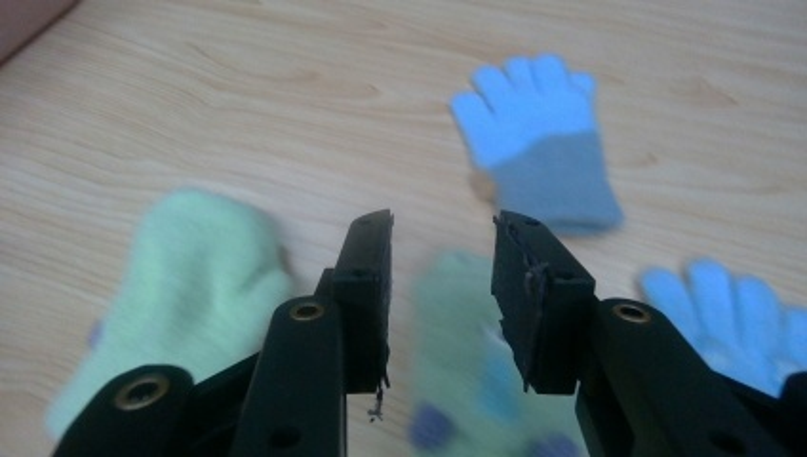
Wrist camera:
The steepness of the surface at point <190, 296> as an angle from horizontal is 16°.
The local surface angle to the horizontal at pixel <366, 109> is 0°.
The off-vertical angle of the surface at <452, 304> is 90°.
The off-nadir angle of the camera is 29°.
